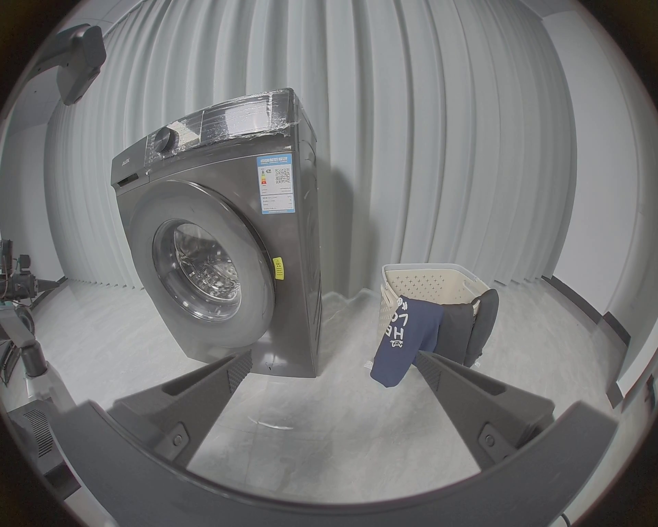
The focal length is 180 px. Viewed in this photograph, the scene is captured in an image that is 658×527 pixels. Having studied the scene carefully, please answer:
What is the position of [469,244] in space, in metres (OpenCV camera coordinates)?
(0.872, -0.117, 0.940)

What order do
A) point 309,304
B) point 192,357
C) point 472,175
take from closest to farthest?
point 309,304 → point 192,357 → point 472,175

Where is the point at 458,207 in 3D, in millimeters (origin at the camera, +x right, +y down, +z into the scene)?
(700, -308, 822)

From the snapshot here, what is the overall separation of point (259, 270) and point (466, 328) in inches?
23.55

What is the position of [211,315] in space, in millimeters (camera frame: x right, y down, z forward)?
(-357, 155, 468)

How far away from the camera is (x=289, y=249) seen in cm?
36.8

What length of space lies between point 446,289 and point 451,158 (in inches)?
26.94

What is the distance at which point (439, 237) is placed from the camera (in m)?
0.946

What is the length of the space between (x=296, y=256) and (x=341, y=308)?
2.239ft

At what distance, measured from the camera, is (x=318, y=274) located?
68.1 cm

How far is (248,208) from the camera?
0.330m

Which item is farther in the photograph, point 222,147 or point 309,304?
point 309,304

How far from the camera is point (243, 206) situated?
1.076 ft

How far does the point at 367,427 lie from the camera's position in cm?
43.7

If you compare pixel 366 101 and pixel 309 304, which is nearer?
pixel 309 304

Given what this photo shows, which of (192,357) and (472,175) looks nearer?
(192,357)

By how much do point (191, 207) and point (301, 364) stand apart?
0.552 meters

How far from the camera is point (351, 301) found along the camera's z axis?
1041mm

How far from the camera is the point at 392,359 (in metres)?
0.499

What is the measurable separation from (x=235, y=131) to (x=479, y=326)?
83.3cm

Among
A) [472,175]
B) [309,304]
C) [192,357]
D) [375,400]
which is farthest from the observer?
[472,175]

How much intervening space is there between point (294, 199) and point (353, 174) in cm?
53.5

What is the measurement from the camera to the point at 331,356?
70.4cm
